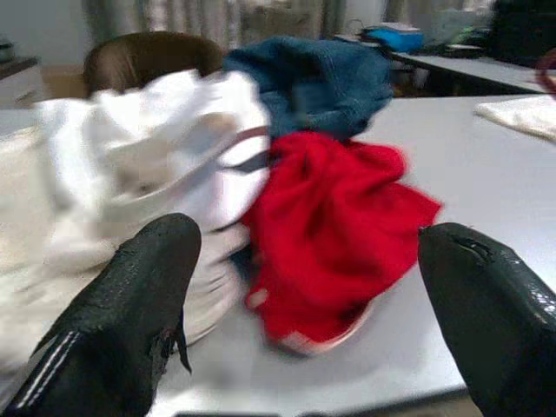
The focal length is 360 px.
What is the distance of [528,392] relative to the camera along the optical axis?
0.06 meters

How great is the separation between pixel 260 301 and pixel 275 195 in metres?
0.08

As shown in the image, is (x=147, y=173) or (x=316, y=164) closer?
(x=147, y=173)

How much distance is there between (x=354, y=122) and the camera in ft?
1.23

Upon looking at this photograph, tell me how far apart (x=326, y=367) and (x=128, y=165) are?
0.18m

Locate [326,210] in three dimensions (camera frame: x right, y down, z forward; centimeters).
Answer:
(3.4, 0.0, 26.0)

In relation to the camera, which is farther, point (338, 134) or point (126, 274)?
point (338, 134)

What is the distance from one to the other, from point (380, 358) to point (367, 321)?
28mm

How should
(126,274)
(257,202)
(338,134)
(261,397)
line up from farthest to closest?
1. (338,134)
2. (257,202)
3. (261,397)
4. (126,274)

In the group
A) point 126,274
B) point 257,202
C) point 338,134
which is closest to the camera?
point 126,274

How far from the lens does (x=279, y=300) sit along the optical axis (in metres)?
0.23

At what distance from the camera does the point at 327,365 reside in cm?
21.3

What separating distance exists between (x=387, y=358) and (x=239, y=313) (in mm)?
100

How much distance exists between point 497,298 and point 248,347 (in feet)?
0.58

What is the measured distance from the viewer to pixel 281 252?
0.23 metres

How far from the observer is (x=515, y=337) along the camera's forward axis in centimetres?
6.3

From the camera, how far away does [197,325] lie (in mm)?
200

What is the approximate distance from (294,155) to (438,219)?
0.18m

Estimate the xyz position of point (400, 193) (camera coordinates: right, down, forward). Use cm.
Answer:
(11.0, -1.6, 32.2)

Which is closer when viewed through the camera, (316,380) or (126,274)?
(126,274)

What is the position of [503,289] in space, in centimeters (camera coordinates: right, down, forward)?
(4.2, 1.5, 6.6)

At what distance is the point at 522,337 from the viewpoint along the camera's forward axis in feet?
0.20

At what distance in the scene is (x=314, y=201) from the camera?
10.48 inches
